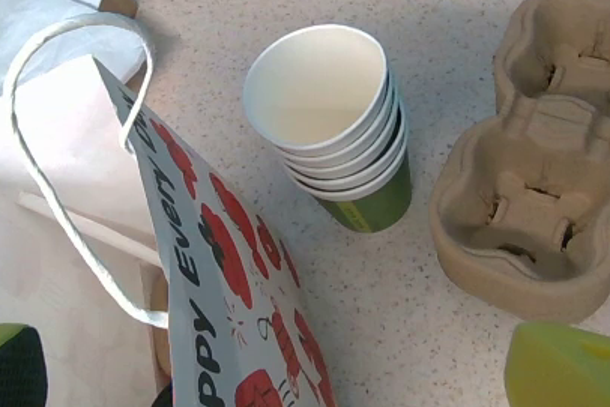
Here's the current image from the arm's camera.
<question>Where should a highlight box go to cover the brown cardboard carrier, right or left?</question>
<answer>right</answer>
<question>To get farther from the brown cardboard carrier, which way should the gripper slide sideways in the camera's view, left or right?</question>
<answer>left</answer>
